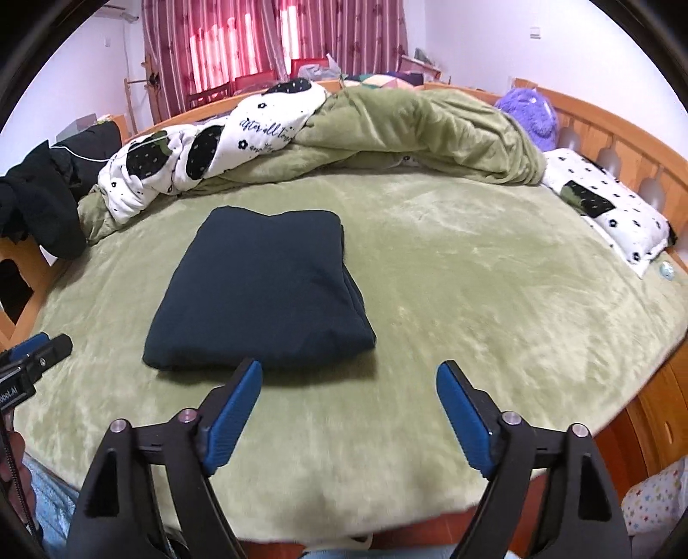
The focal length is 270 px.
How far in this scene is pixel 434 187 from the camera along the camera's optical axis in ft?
1.944

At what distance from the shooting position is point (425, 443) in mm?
217

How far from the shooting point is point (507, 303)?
325 millimetres

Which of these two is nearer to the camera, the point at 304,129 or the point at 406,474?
the point at 406,474

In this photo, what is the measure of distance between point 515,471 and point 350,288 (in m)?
0.272

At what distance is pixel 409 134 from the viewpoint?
0.571 meters

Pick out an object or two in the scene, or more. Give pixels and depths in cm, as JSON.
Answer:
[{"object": "plush olive-green bed cover", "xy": [472, 301], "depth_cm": 33.3}, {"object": "dark navy folded garment", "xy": [262, 292], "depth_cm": 29.2}]

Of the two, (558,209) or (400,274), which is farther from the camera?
(558,209)

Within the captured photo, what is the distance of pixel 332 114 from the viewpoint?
1.894ft

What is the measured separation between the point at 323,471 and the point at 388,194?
1.778ft

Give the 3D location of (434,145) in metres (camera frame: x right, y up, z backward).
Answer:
(0.223, 0.386, -0.591)

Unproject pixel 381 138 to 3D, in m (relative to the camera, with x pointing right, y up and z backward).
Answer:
(0.080, 0.386, -0.578)

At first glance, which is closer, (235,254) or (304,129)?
(235,254)

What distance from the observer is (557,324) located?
292 mm

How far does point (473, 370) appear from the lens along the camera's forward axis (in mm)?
264

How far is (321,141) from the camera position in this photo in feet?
1.942

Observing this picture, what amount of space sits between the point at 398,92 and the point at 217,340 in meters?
0.664

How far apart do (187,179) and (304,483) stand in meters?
0.776
